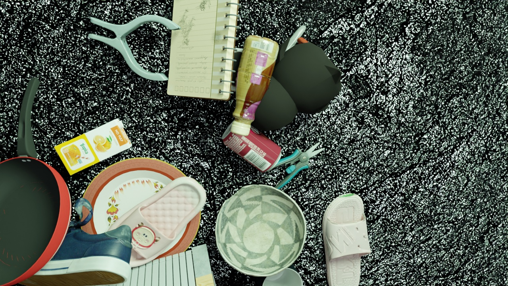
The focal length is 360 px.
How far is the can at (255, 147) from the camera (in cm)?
72.9
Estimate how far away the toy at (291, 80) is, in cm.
68.9
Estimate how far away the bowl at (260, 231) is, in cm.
73.4
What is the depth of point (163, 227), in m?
0.665
